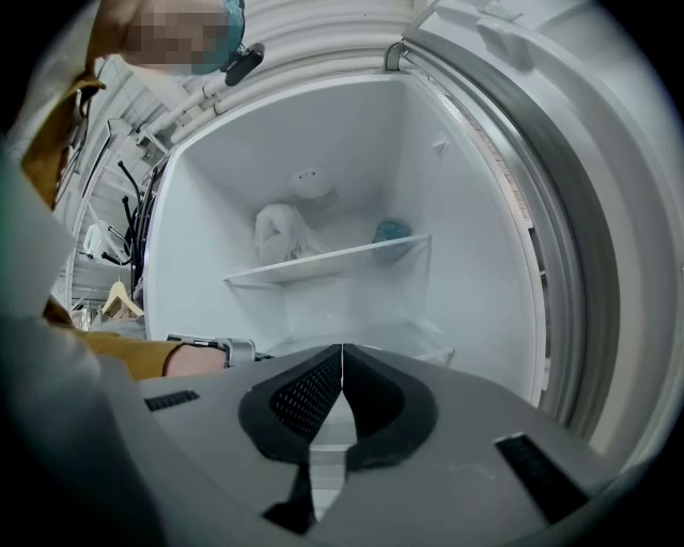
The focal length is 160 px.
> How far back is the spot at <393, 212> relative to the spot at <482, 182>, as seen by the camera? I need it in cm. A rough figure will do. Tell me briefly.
by 28 centimetres
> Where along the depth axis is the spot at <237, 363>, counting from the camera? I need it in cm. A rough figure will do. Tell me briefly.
It's about 13 centimetres away.
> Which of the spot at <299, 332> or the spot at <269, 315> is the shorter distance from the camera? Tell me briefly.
It's the spot at <269, 315>.
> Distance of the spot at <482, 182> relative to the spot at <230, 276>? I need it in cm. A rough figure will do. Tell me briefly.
It's about 42 centimetres.
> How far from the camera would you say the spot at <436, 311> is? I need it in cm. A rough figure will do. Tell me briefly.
The spot at <436, 311> sits about 29 centimetres away.
